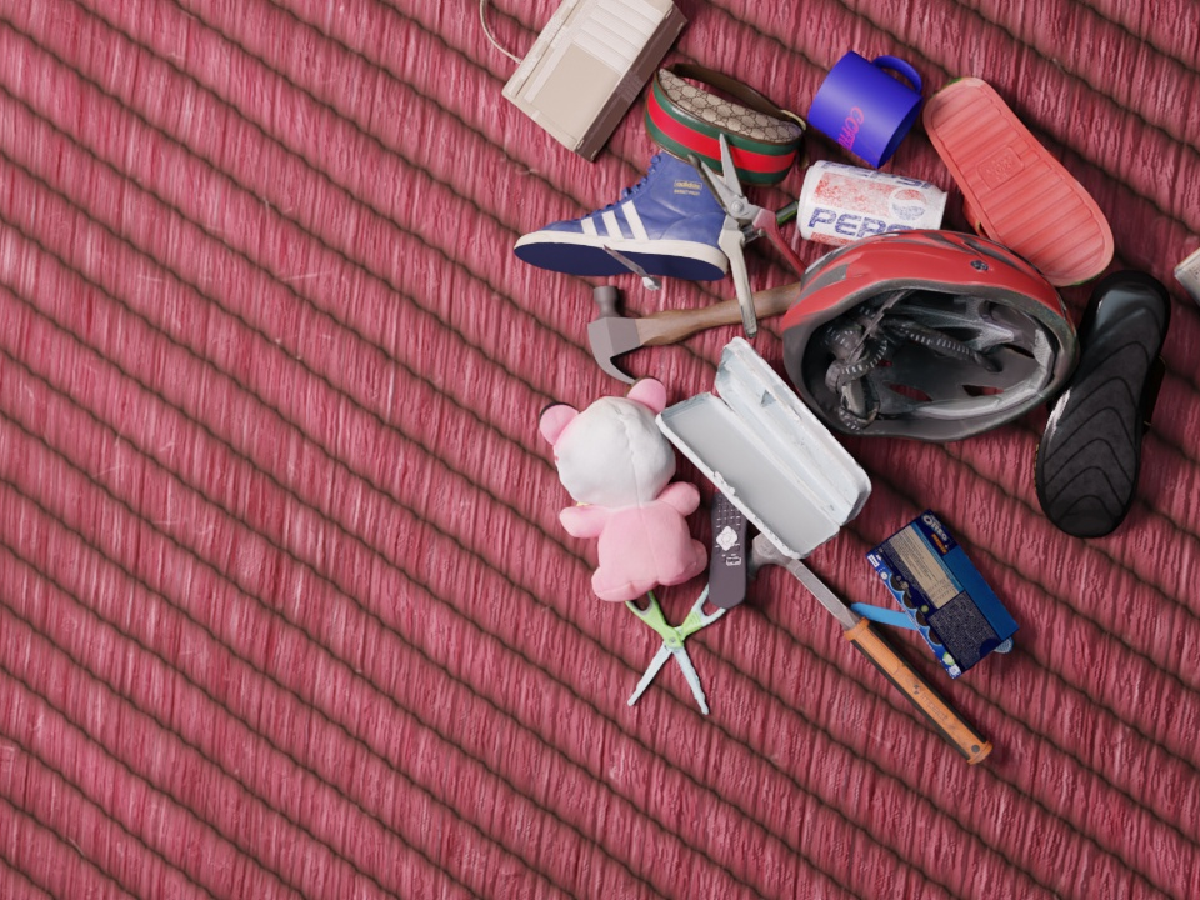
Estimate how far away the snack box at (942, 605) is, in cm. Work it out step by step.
Edges: (912, 521), (1005, 652)
Real size parallel to the image plane ≈ 16.0 cm
Size in the image = √((1005 − 912)² + (652 − 521)²) = 161 px
Focal length ≈ 1150 px
Depth = focal length × real size / size in the image = 1150 × 16.0 / 161 = 114.3 cm
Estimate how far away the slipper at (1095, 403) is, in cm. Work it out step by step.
Edges: (1135, 270), (1069, 535)
Real size parallel to the image plane ≈ 26.4 cm
Size in the image = √((1135 − 1069)² + (535 − 270)²) = 273 px
Depth = focal length × real size / size in the image = 1150 × 26.4 / 273 = 111.2 cm
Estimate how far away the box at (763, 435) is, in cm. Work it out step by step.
Edges: (696, 394), (835, 536)
Real size parallel to the image plane ≈ 19.2 cm
Size in the image = √((835 − 696)² + (536 − 394)²) = 199 px
Depth = focal length × real size / size in the image = 1150 × 19.2 / 199 = 111.0 cm
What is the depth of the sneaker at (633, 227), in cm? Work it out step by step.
Edges: (513, 248), (727, 258)
Real size parallel to the image plane ≈ 21.5 cm
Size in the image = √((727 − 513)² + (258 − 248)²) = 214 px
Depth = focal length × real size / size in the image = 1150 × 21.5 / 214 = 115.5 cm
